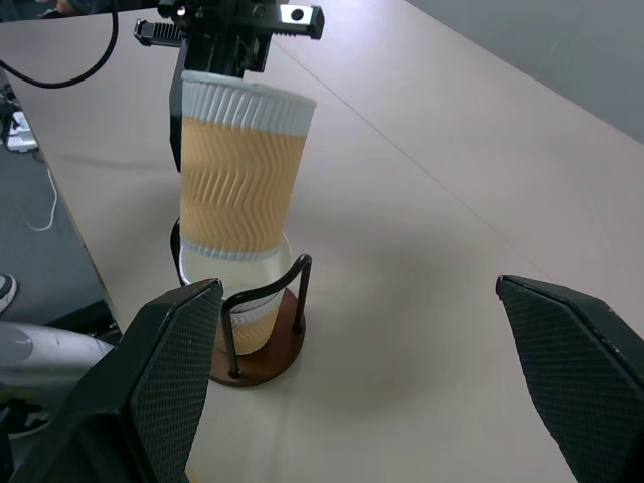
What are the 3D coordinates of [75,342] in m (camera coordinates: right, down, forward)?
(-0.327, 0.136, 0.535)

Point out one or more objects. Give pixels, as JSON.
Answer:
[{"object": "wire cup holder", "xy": [270, 360]}]

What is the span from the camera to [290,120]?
7.21 inches

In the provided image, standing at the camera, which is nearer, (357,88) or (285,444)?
(285,444)

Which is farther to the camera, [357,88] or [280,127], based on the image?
[357,88]

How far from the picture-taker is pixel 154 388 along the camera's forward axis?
0.063 m

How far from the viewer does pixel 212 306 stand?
9.8 cm

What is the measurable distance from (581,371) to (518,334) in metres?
0.023

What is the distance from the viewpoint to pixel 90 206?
0.389 m

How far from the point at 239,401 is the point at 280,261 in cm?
12.3

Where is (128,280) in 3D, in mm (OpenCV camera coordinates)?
(-166, 33, 349)

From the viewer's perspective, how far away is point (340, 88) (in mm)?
583

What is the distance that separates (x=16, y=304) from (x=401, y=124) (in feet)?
3.621

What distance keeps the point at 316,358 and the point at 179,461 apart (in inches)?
10.29

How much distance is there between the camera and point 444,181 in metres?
0.493

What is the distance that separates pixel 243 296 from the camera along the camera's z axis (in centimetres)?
21.2

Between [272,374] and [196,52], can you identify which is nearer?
[196,52]

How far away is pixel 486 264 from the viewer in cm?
42.3
